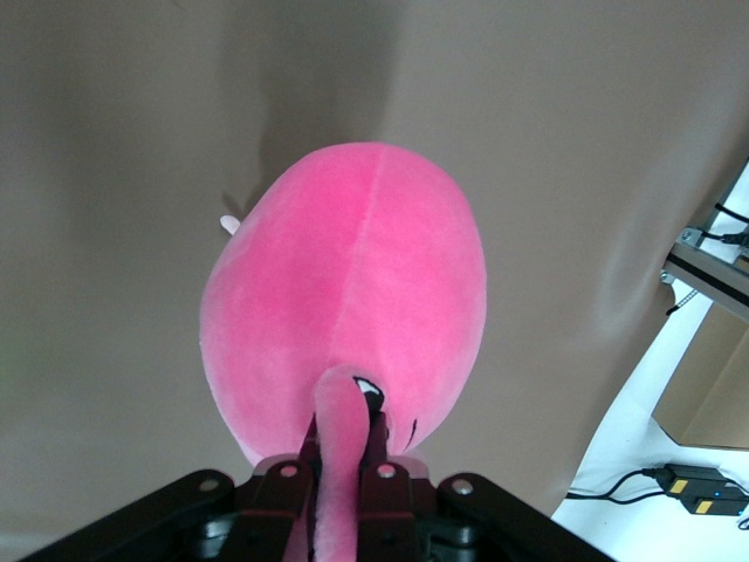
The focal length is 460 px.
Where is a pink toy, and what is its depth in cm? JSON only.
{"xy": [346, 287], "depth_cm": 16.1}
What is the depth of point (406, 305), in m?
0.17
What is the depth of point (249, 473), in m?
0.71
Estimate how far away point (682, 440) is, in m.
0.71
